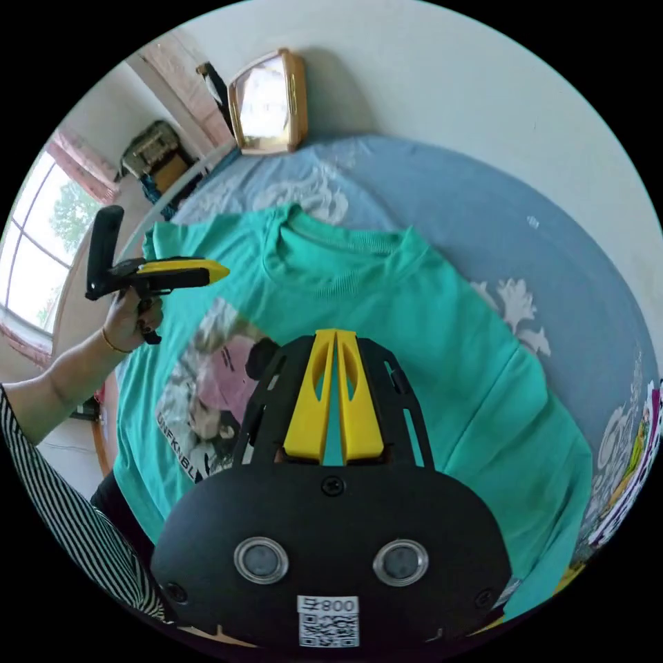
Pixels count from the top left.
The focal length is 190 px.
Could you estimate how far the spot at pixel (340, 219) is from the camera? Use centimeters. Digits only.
28.6
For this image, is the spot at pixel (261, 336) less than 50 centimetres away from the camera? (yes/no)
yes
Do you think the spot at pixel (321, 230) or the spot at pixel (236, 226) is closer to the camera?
spot at pixel (321, 230)
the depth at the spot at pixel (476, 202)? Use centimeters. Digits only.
22.5
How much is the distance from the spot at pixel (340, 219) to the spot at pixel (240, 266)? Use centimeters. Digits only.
19.2
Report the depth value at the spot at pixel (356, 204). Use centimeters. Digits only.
28.6
